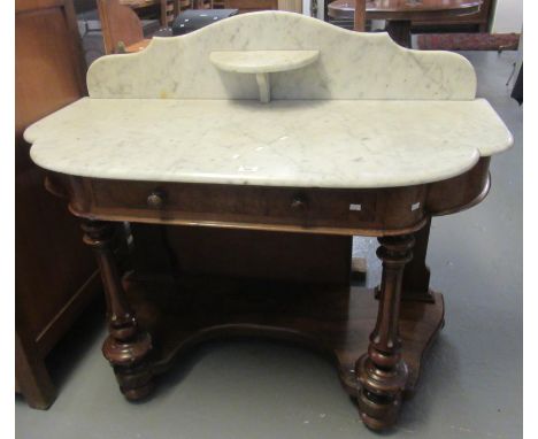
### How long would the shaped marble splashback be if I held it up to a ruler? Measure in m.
About 1.05 m

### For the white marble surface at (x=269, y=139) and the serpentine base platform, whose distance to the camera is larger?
The serpentine base platform

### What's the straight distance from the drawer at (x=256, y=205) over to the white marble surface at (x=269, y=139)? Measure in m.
About 0.19 m

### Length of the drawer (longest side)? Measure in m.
About 0.80 m

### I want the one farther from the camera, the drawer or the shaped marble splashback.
The shaped marble splashback

